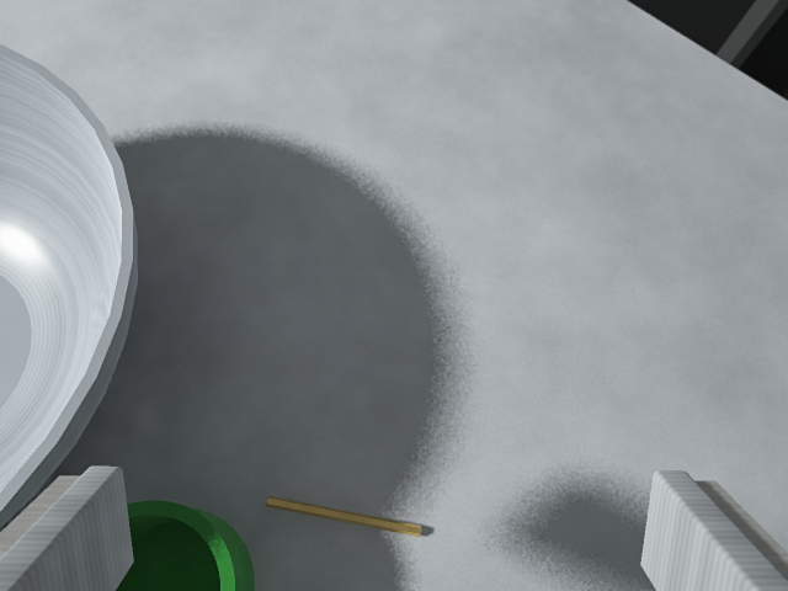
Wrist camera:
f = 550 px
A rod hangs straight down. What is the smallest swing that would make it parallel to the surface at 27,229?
54 degrees
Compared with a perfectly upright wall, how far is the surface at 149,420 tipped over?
90 degrees
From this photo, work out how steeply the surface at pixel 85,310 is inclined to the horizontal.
36 degrees
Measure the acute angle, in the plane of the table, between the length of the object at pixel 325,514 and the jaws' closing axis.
10 degrees
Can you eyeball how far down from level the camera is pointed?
65 degrees
